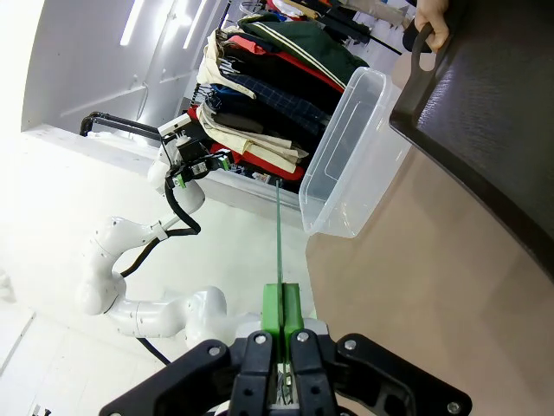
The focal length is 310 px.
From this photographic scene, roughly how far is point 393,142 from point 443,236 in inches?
7.61

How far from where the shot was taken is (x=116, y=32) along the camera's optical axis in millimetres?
2271

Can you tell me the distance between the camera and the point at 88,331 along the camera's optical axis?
2423 millimetres

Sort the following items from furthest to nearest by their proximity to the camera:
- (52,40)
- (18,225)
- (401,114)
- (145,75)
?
(145,75), (18,225), (52,40), (401,114)

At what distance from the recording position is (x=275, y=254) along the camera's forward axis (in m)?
2.019

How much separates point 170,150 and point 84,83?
227.1 cm

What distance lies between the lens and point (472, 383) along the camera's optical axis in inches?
9.52

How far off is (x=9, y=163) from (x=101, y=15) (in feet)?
4.494

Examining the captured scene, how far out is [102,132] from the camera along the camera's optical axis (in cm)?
201.6

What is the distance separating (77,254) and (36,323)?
118.3cm

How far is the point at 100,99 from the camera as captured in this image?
261.1 centimetres

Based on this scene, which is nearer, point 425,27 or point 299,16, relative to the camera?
point 425,27

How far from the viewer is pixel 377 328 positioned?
0.444 metres

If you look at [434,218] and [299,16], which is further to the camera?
[299,16]

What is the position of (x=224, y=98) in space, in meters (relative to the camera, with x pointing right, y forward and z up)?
(-0.304, 1.696, 0.672)

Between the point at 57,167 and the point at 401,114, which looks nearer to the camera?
the point at 401,114

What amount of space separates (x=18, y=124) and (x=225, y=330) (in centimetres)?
197.2

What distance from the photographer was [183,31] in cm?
414.7

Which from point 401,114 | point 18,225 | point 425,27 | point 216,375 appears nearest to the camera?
point 216,375

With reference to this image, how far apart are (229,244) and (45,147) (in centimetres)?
141.8

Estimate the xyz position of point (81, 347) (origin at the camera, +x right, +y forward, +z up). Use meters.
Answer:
(-1.873, 2.386, -1.268)

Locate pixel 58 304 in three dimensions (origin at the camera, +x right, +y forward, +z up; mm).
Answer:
(-1988, 2261, -809)

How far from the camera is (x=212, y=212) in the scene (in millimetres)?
1880
